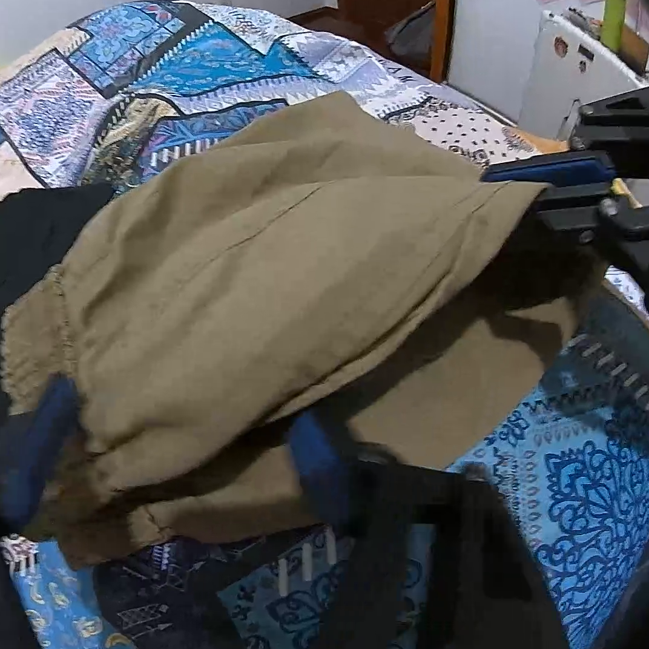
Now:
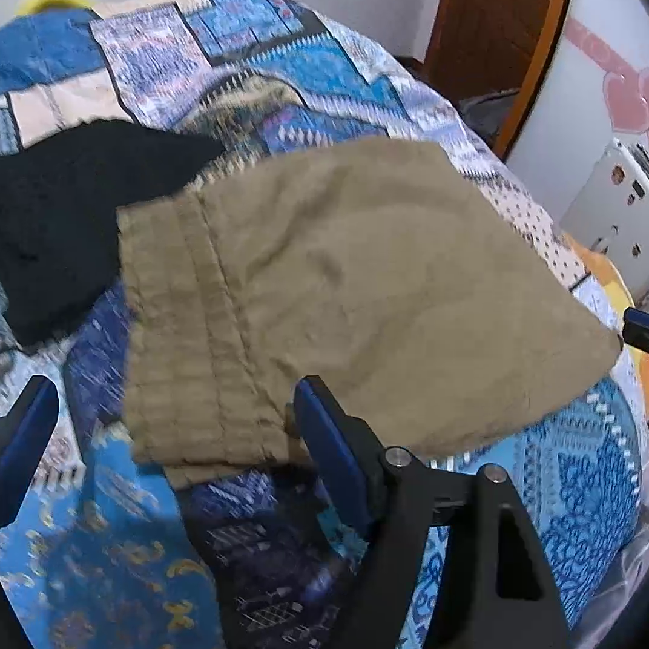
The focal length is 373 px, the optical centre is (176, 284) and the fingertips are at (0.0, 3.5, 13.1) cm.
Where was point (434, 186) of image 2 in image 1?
[339, 144]
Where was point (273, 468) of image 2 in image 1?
[170, 541]
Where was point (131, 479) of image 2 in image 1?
[61, 565]
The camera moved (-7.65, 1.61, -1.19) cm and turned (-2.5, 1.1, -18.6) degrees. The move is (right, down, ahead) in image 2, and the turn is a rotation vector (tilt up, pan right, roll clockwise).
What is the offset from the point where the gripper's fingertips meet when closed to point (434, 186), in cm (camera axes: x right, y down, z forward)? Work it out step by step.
Match in image 1: (339, 144)
Lens distortion: too large to triangulate
Depth by eye ~ 21.4 cm
Right of the camera ~ 18.6 cm
Down from the camera ~ -7.1 cm
From the fingertips = (right, down, depth) - fingertips = (18.6, -7.1, 21.4) - (0.0, 3.5, 13.1) = (18.6, -10.6, 8.3) cm
Between the fingers? no
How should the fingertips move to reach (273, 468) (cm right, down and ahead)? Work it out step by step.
Match in image 1: (170, 541)
Lens distortion: too large to triangulate
Depth by eye ~ 13.6 cm
Right of the camera ~ 4.0 cm
Down from the camera ~ 7.6 cm
From the fingertips = (right, down, depth) - fingertips = (4.0, 7.6, 13.6) - (0.0, 3.5, 13.1) = (4.0, 4.1, 0.5) cm
Between the fingers? no
